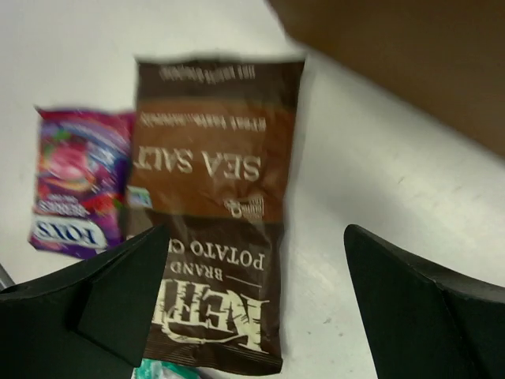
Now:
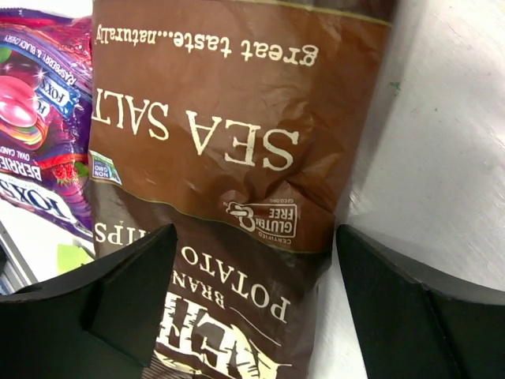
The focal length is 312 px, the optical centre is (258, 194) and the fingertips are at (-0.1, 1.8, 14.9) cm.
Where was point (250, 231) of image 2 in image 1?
[238, 217]
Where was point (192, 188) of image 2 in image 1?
[205, 196]
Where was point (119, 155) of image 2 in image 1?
[154, 186]
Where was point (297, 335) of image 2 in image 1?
[270, 278]
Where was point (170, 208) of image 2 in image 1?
[186, 215]
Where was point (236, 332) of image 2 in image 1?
[230, 295]
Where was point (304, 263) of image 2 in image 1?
[270, 228]
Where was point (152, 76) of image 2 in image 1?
[181, 137]
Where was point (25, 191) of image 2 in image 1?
[63, 228]
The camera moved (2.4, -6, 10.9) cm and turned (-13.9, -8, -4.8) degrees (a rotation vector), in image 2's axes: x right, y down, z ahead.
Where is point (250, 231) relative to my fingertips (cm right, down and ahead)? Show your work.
Match in image 1: (238, 217)
Lens distortion: small
With the camera's turn undone = (238, 217) rotated by (13.9, 8, 4.8) degrees = (283, 141)
Shift in y = 141 - 231 = -90 px
Pixels from centre = 141 - 194 = -53 px
Depth = (focal length · move down - pixels from centre · move ahead) / shift = (312 · (-6) - (-53) · 10.9) / (-90) = (-1872 - (-577.7)) / (-90) = -1294.3 / (-90) = 14.4 cm
Right of the camera = (x - centre x) · depth / focal length = (250 - 258) · 14.4 / 312 = -0.4 cm
Down from the camera = (y - centre y) · depth / focal length = (231 - 194) · 14.4 / 312 = 1.7 cm
From the fingertips = (right, down, depth) - fingertips = (-0.4, 1.7, 14.4) - (-0.1, 1.8, 14.9) = (-0.3, -0.1, -0.5) cm
If I closed now, would that point be between the fingertips? yes
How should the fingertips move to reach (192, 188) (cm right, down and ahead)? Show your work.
Match in image 1: (205, 196)
Lens distortion: small
With the camera's turn undone = (205, 196) rotated by (13.9, 8, 4.8) degrees = (252, 117)
Shift in y = 117 - 188 = -71 px
Pixels from centre = 117 - 194 = -77 px
Depth = (focal length · move down - pixels from centre · move ahead) / shift = (312 · (-6) - (-77) · 10.9) / (-71) = (-1872 - (-839.3)) / (-71) = -1032.7 / (-71) = 14.5 cm
Right of the camera = (x - centre x) · depth / focal length = (192 - 258) · 14.5 / 312 = -3.1 cm
Down from the camera = (y - centre y) · depth / focal length = (188 - 194) · 14.5 / 312 = -0.3 cm
From the fingertips = (right, down, depth) - fingertips = (-3.1, -0.3, 14.5) - (-0.1, 1.8, 14.9) = (-3.0, -2.1, -0.4) cm
If I closed now, would that point be between the fingertips? maybe
